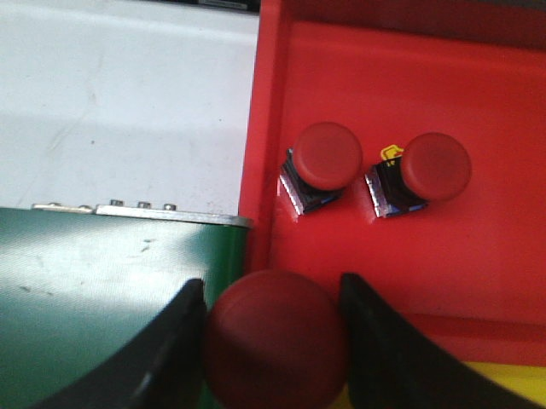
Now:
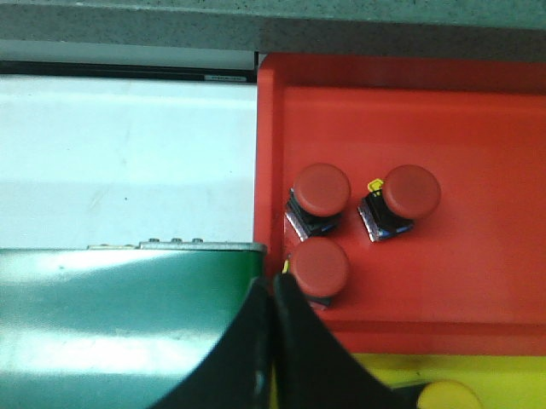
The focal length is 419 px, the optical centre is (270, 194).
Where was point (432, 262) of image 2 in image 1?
[444, 246]
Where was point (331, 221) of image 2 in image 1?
[333, 194]
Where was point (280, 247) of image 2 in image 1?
[270, 216]
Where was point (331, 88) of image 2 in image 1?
[349, 27]
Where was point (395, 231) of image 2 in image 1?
[407, 209]
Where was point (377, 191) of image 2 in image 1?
[391, 160]
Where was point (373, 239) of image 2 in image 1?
[378, 214]
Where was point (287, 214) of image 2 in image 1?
[281, 177]
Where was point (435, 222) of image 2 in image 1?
[453, 201]
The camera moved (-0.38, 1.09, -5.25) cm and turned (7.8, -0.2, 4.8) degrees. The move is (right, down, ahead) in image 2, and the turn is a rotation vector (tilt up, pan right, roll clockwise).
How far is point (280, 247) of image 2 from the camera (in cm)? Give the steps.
In image 1: (270, 216)
Lens distortion: small
Without the rotation = (270, 216) rotated by (-7.8, 0.2, -4.8) degrees = (276, 274)
Shift in y = 274 - 247 = 27 px
Pixels from centre = 274 - 194 = 80 px
Depth = (focal length · move down - pixels from centre · move ahead) / shift = (419 · 1.09 - 80 · (-5.25)) / 27 = (456.71 - (-420)) / 27 = 876.71 / 27 = 32.5 cm
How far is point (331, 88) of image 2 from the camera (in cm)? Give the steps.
In image 1: (349, 27)
Lens distortion: small
Without the rotation = (349, 27) rotated by (-7.8, 0.2, -4.8) degrees = (336, 84)
Shift in x = 336 - 331 = 5 px, too small to triangulate
Depth by eye ≈ 39.0 cm
